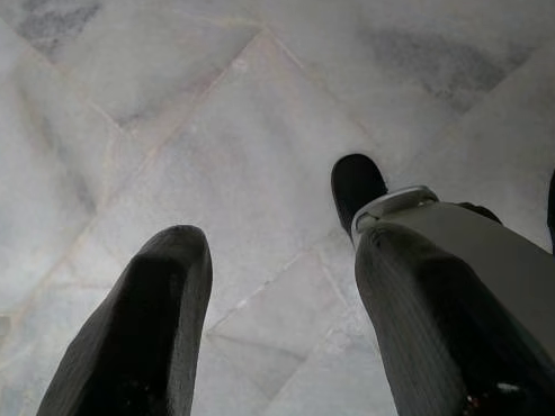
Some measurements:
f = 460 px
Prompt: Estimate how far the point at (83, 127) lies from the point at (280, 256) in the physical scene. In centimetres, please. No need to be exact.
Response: 35 centimeters.

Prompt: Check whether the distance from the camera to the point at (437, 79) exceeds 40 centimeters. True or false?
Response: True.

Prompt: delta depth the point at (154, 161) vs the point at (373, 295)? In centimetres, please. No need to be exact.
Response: 57 centimeters.

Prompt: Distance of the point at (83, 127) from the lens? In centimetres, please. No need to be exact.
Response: 67 centimeters.

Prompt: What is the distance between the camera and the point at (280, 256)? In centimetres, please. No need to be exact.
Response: 67 centimeters.

